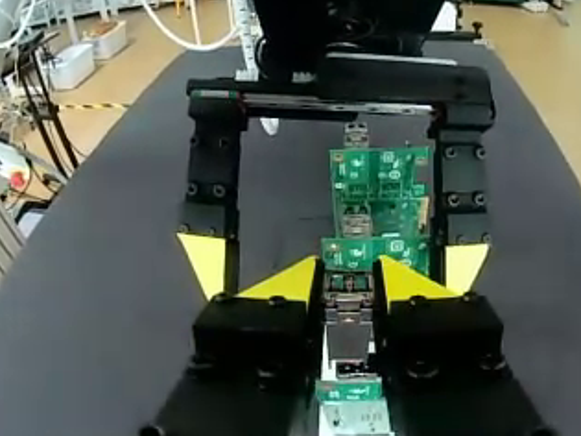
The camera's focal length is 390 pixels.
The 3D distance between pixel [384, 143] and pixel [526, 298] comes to 10.7 inches.
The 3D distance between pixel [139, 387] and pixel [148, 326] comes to 2.5 inches.
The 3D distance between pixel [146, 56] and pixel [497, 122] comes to 121.3 inches.
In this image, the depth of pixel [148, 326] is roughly 13.5 inches.
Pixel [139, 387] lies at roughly 11.7 inches from the camera.
